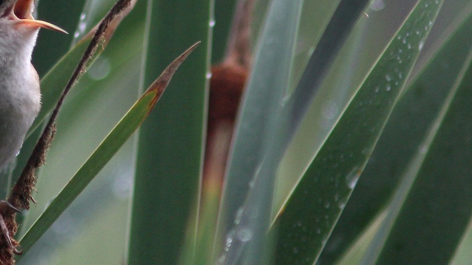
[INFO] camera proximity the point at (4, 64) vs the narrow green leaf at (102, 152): narrow green leaf at (102, 152)
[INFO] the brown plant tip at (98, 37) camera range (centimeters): 29.0
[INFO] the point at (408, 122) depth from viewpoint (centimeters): 32.9
